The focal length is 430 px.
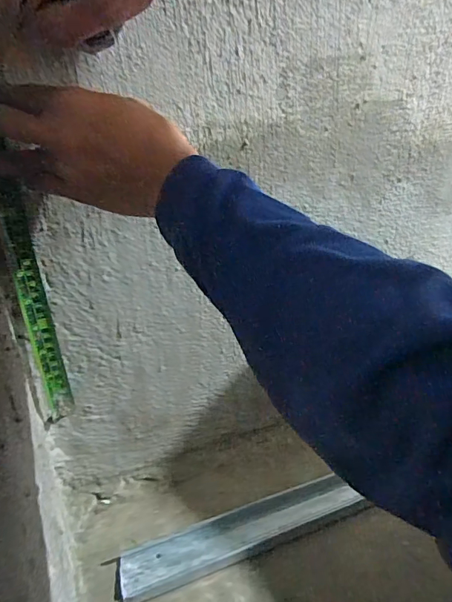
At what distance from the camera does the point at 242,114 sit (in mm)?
396

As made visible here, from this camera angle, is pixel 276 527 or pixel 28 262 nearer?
pixel 28 262

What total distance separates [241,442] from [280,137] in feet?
1.280

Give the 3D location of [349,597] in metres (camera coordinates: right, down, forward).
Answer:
(0.127, 0.299, 0.436)

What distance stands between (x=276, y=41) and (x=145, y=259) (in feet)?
0.761

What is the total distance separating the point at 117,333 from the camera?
0.452m

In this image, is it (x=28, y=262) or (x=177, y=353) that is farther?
(x=177, y=353)

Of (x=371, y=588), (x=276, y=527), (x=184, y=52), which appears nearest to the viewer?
(x=184, y=52)

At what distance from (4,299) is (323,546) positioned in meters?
0.412

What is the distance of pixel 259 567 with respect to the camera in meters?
0.462

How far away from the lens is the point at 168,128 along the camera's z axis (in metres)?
0.310

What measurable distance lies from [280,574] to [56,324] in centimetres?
34.2

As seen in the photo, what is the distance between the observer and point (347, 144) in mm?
447

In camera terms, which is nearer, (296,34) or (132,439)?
(296,34)

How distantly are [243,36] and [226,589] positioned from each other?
0.522 metres

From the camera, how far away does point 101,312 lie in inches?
17.15

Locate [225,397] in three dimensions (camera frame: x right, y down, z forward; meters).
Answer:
(0.001, 0.118, 0.544)

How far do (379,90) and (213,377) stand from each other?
36.7cm

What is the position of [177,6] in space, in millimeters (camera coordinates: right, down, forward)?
(-37, -233, 341)

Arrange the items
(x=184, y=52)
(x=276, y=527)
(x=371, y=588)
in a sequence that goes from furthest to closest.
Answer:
(x=276, y=527), (x=371, y=588), (x=184, y=52)

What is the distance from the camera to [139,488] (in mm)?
549

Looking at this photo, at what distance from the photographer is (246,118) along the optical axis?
39.9cm

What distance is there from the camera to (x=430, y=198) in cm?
51.8
